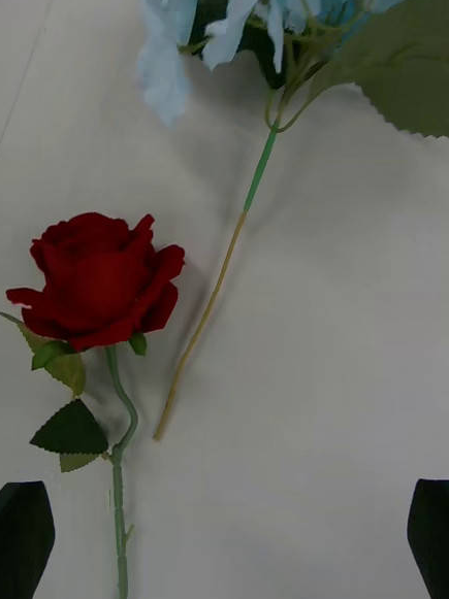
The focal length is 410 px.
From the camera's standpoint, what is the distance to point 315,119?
8.91 inches

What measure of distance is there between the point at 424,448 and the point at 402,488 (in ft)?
0.09

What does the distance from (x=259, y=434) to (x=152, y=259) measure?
12.6cm

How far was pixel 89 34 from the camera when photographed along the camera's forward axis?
0.25m

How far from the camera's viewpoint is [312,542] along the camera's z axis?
0.25m

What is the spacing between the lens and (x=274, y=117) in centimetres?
23.1

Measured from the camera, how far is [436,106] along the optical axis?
0.20 metres

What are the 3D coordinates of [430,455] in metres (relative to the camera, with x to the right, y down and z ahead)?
(0.118, 0.089, 0.232)

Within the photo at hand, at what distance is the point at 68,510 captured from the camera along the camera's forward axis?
28.3 cm

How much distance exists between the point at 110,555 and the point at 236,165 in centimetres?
27.3

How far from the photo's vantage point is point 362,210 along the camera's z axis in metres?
0.23

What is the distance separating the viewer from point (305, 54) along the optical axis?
0.21m

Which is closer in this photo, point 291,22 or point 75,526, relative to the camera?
point 291,22

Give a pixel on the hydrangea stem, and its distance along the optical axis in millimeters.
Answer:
[211,301], 246 millimeters

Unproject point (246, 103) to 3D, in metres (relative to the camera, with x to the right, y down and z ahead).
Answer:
(0.013, -0.114, 0.233)

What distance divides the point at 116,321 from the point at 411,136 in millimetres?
184
